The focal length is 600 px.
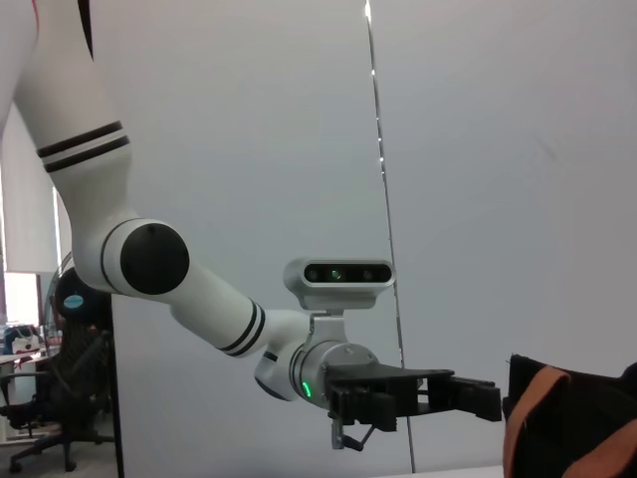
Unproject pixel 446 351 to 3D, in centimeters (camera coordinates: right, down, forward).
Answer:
(17.8, 16.2, 88.8)

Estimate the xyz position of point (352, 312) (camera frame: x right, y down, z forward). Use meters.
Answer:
(0.041, 0.105, 0.881)

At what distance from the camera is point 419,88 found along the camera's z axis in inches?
35.48

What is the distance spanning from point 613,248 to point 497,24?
378 mm

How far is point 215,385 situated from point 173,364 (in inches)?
2.63

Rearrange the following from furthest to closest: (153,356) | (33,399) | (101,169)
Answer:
(33,399), (153,356), (101,169)

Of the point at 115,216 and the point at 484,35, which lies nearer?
the point at 115,216

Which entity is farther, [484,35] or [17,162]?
[17,162]

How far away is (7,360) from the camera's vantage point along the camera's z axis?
3605 millimetres

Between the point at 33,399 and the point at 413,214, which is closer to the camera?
the point at 413,214

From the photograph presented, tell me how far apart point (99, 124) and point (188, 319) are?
0.630ft

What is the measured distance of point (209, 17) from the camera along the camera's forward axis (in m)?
0.886

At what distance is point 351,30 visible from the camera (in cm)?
89.7

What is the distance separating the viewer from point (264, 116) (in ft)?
2.902

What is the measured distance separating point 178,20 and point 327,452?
0.662 metres

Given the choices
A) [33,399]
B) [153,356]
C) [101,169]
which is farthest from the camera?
[33,399]

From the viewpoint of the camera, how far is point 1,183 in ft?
11.871

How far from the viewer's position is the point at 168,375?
0.866 meters

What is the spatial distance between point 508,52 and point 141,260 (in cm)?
65.9

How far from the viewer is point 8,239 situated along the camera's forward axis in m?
3.689

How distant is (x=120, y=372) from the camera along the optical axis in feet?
2.831

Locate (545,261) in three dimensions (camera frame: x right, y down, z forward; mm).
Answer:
(328, 31, 902)

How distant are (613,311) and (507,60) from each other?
0.406 metres
